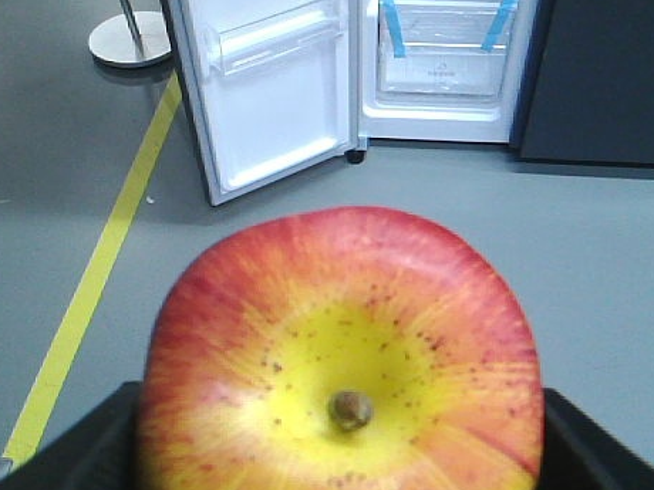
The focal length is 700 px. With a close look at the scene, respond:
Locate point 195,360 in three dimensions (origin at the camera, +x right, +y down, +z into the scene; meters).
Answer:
(-0.020, 0.017, 0.105)

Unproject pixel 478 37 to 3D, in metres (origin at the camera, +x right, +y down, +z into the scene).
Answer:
(0.334, -0.458, 1.557)

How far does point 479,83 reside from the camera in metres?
1.645

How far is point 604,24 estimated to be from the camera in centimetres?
138.1

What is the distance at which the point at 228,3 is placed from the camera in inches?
49.05

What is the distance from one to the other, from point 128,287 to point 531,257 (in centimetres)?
84.8

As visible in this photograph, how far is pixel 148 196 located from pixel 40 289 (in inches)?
12.78

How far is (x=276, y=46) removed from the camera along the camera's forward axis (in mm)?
1320

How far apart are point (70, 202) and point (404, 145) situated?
2.656 ft

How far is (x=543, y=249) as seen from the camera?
149.8cm

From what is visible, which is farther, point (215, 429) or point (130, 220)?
point (130, 220)

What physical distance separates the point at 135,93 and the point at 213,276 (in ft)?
6.382

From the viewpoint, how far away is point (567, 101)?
4.976ft

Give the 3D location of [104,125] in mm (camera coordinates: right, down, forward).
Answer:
(-578, -310, 1853)

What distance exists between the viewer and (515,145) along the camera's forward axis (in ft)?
5.473

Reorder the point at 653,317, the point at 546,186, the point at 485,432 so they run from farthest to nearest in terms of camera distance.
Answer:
the point at 546,186
the point at 653,317
the point at 485,432

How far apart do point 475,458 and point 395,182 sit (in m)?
1.587

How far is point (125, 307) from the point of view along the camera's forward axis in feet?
4.709

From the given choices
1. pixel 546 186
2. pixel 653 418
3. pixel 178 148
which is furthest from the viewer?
pixel 178 148

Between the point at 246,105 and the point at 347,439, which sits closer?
the point at 347,439

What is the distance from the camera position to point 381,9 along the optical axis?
1.525 metres

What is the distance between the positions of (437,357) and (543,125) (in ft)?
5.117

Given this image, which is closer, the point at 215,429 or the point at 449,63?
the point at 215,429
